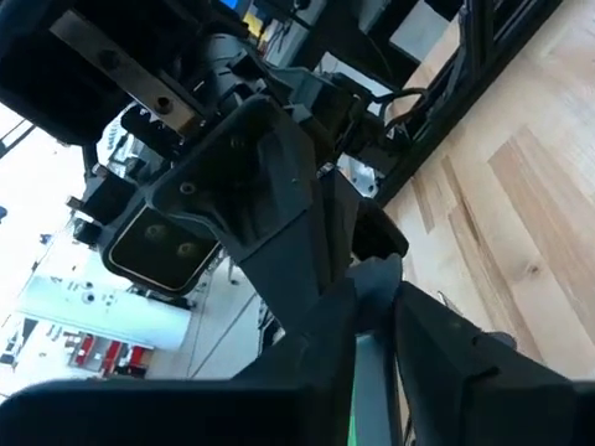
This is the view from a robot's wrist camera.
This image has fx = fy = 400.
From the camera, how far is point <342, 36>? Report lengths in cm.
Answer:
approx. 74 centimeters
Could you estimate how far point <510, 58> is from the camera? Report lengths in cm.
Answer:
approx. 35 centimeters
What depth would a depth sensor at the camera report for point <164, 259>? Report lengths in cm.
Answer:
approx. 20 centimeters
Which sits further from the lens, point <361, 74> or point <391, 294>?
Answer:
point <361, 74>
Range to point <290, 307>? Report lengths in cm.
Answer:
approx. 12 centimeters
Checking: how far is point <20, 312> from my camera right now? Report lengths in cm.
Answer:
approx. 447 centimeters
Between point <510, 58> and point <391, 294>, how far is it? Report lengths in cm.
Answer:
approx. 35 centimeters
